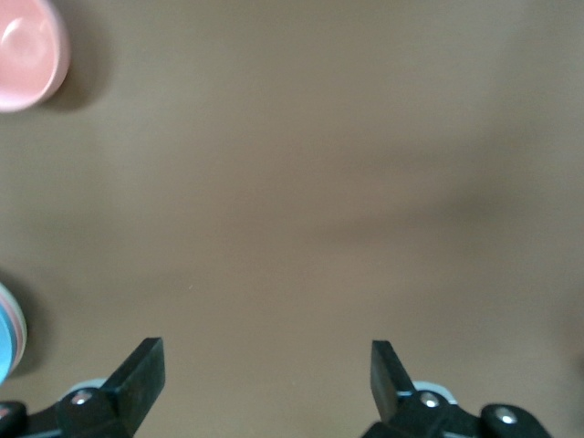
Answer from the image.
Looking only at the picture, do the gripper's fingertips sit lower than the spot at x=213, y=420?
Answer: no
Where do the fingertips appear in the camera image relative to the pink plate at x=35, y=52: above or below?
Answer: below
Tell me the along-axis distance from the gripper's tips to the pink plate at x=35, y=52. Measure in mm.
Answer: 260
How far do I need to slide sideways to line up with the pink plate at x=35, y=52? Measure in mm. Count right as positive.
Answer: -278
